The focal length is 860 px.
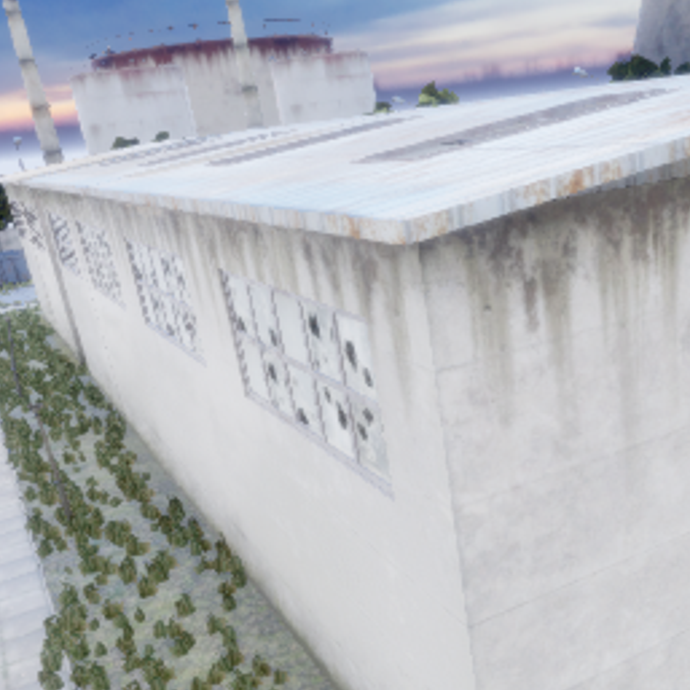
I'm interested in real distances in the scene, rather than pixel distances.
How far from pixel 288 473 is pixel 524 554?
18.0ft

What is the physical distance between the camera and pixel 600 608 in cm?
913

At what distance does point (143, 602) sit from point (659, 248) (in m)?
13.9

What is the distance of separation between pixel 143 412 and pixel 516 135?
18.0m

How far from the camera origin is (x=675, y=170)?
8.51 m

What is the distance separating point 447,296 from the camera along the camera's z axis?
7745 mm

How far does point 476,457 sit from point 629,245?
2.63m

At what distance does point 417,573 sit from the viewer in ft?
30.7

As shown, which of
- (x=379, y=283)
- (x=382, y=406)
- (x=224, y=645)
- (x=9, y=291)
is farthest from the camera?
(x=9, y=291)

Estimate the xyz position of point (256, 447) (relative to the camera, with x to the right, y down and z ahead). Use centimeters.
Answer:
(-142, 178, 1483)

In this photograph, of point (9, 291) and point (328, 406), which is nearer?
point (328, 406)

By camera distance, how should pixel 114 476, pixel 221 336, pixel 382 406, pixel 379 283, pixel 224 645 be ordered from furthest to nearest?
pixel 114 476 > pixel 224 645 > pixel 221 336 > pixel 382 406 > pixel 379 283

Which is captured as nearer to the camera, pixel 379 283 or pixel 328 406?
pixel 379 283

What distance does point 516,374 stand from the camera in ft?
26.8

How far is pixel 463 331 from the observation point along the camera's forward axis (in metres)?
7.86

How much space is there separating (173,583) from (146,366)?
664 centimetres

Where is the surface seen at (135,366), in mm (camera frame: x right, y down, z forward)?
(-5679, 759, 25491)

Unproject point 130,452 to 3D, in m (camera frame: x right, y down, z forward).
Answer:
(-6.36, 3.42, 27.36)

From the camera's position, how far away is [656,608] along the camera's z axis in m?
9.49

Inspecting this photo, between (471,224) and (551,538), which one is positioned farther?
(551,538)

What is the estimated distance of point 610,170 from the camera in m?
7.48

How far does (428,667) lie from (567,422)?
3.53m

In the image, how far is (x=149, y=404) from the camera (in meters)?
25.1
